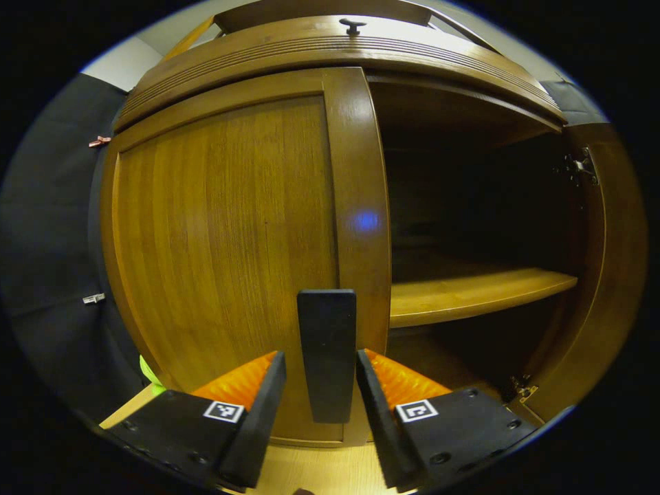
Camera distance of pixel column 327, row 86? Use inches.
Roughly 4.5 in
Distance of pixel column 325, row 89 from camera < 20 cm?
Yes
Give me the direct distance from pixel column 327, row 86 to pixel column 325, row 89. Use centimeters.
Roughly 0.4 cm
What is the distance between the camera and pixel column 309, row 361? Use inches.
Roughly 4.3 in
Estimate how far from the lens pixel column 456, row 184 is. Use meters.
Roughly 0.438 m
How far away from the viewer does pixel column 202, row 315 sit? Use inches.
Roughly 5.9 in
